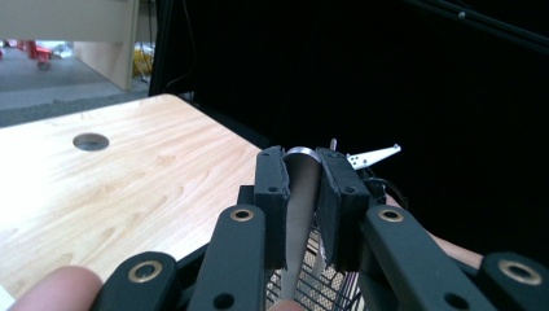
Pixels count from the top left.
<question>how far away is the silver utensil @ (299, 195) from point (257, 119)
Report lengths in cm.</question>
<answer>133.6</answer>
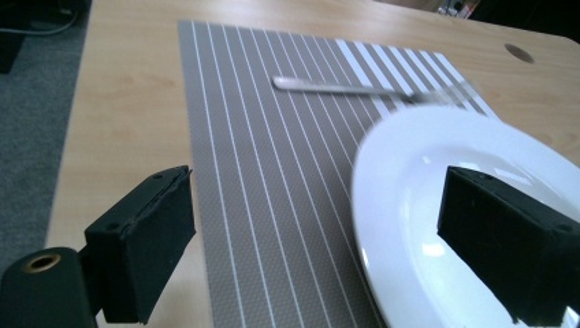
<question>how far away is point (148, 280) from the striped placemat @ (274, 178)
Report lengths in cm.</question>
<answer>11.6</answer>
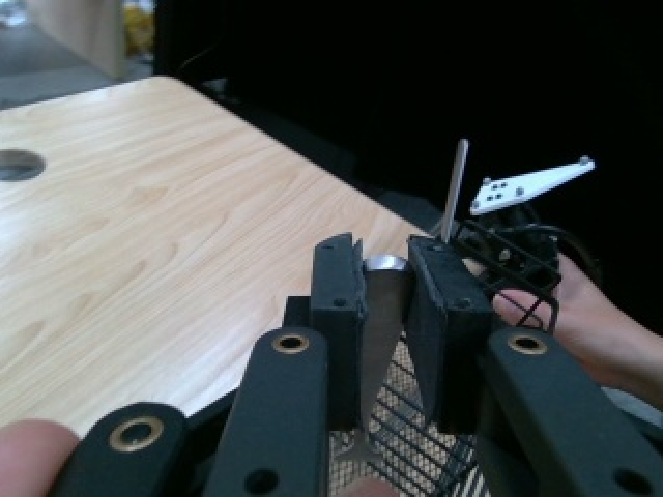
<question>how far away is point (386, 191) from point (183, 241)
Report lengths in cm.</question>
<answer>94.7</answer>
